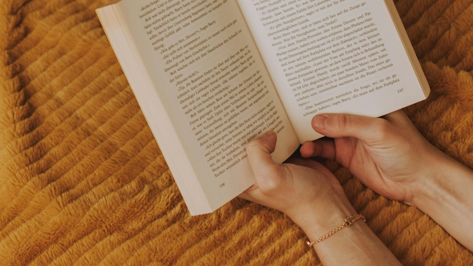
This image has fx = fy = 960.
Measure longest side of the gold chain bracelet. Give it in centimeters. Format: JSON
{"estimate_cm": 5.3}
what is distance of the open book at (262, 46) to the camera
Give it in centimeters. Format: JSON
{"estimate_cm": 81.0}
